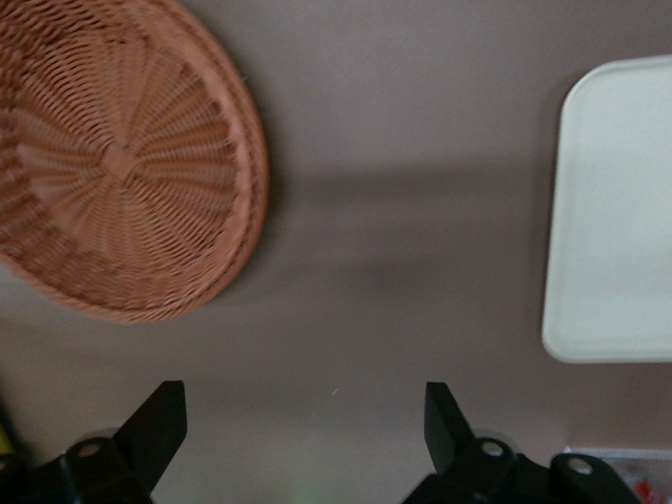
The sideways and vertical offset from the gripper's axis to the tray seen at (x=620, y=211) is 257 millimetres to the right and 60 millimetres up.
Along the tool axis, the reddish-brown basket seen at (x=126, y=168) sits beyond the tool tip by 241 millimetres.
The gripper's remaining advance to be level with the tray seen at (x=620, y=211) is 199 millimetres.
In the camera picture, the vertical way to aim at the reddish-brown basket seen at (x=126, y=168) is up.
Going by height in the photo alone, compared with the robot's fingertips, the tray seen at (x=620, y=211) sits higher.
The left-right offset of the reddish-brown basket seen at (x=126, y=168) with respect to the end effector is 188 millimetres to the left.
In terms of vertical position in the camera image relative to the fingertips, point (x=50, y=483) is further down.
